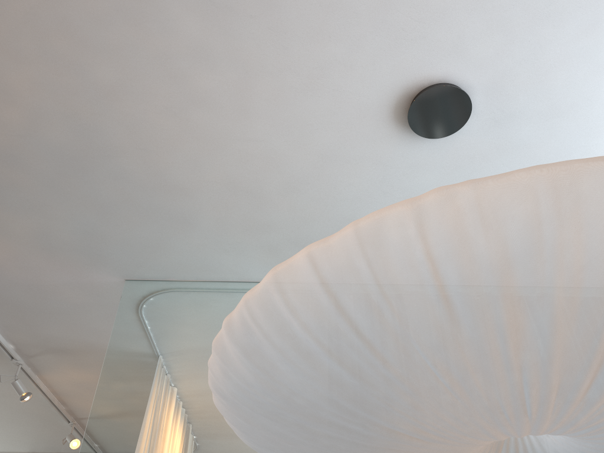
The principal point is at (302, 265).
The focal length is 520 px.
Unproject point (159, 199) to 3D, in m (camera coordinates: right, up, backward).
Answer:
(-0.66, 0.31, -2.40)

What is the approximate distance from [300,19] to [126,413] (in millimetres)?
1844

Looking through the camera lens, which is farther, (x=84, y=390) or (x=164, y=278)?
(x=84, y=390)

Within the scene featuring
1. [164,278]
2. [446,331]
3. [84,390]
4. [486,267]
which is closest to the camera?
[486,267]

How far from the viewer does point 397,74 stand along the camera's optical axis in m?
1.89

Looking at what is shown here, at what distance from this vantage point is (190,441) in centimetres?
235

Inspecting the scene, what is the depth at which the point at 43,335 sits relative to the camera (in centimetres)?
339

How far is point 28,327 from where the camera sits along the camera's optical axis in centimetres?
331

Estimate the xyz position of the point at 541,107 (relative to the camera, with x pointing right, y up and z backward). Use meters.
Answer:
(0.92, 0.61, -2.00)

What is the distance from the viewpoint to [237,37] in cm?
179

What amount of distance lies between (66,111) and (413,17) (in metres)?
1.33

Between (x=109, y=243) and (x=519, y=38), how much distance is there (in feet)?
6.69

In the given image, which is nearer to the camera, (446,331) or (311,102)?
(446,331)

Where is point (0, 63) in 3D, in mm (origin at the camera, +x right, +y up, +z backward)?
(-1079, 725, -1869)

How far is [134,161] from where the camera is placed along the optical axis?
2225mm

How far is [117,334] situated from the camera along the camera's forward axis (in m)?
2.68

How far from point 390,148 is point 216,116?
0.72m

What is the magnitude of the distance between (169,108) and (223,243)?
2.67 feet

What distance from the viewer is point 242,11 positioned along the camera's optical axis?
1715mm

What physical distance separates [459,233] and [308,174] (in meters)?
1.59

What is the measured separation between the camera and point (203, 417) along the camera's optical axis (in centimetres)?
242

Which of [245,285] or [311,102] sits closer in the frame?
[311,102]

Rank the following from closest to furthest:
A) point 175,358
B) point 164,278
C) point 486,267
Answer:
point 486,267, point 175,358, point 164,278
